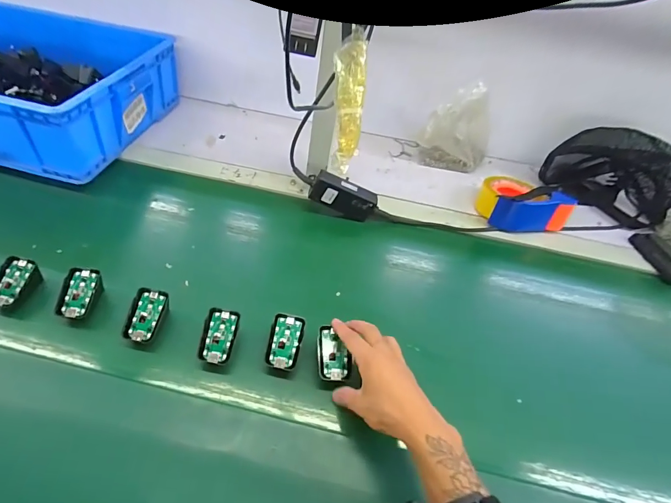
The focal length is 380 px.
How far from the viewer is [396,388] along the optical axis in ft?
1.320

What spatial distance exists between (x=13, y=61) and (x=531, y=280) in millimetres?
1131

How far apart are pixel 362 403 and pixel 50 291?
0.456 m

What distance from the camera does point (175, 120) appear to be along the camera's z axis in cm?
84.0

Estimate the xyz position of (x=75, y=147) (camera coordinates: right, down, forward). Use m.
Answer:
(-0.440, -0.175, 0.599)

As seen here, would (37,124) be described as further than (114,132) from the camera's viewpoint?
No

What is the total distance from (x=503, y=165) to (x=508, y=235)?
237 millimetres

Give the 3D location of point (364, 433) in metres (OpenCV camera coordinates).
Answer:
(0.031, 0.211, 0.445)

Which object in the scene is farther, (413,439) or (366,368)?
(366,368)

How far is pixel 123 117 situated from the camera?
27.94 inches

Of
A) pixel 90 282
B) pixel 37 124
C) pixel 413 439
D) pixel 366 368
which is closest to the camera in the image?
pixel 413 439

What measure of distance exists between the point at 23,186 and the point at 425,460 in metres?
0.759

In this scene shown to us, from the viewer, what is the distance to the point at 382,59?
0.981m

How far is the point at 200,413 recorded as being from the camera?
41.9 centimetres

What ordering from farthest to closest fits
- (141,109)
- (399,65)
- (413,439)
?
(399,65)
(141,109)
(413,439)

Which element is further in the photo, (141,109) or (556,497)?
(141,109)

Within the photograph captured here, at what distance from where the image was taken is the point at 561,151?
0.824 m

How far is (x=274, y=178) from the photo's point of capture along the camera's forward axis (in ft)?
2.433

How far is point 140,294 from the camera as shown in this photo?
1.573 ft

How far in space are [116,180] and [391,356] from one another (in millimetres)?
585

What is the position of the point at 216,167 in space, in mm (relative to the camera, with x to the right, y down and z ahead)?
(-239, -166, 731)

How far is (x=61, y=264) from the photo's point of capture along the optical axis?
0.538 m

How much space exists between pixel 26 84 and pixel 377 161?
2.614 ft
